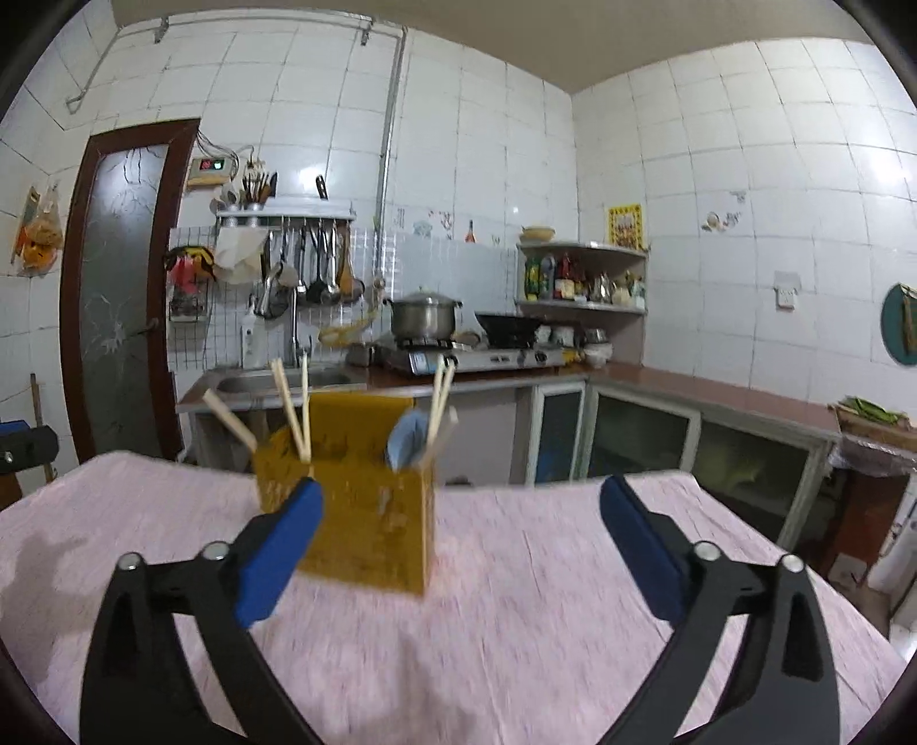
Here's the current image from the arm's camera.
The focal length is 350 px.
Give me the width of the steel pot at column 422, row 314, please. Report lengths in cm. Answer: 23.4 cm
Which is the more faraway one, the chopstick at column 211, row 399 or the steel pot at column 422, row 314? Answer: the steel pot
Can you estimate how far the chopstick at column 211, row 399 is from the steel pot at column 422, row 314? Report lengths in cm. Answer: 106.8 cm
